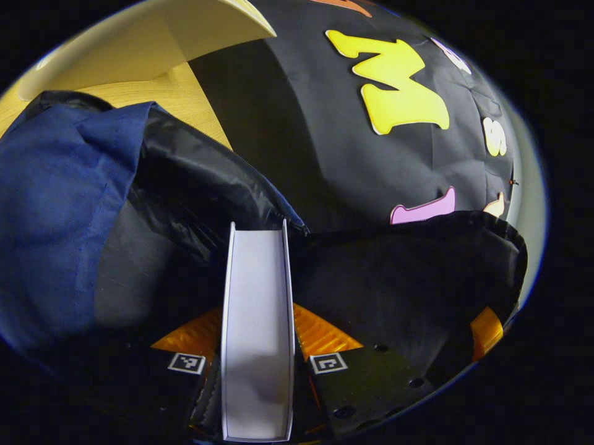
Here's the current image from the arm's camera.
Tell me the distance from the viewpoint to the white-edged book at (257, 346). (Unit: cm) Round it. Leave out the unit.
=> 8
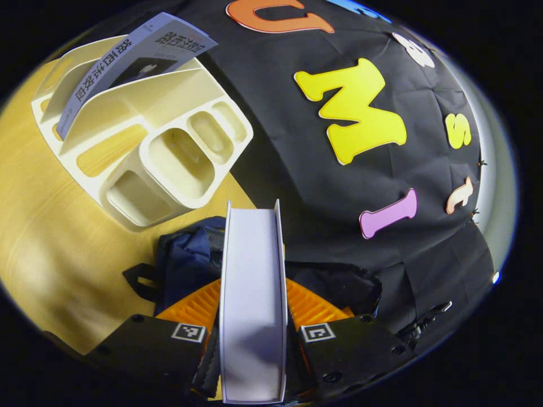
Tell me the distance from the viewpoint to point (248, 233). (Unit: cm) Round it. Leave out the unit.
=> 13
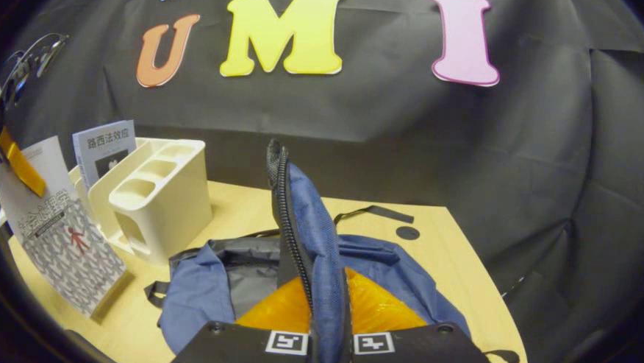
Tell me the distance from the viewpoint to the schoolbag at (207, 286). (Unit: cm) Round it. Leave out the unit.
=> 29
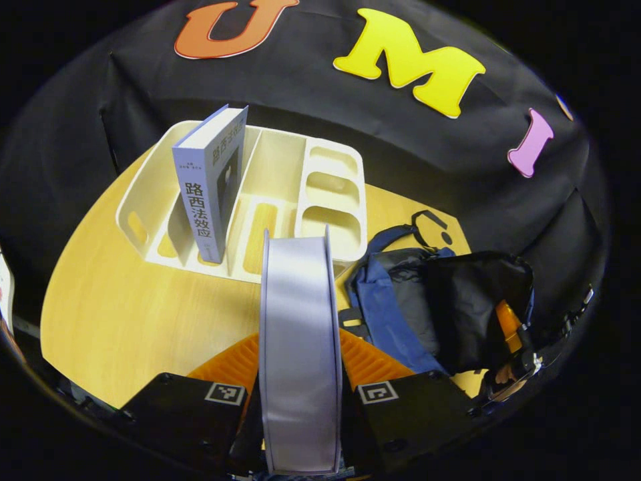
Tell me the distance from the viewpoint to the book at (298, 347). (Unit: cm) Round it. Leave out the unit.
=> 10
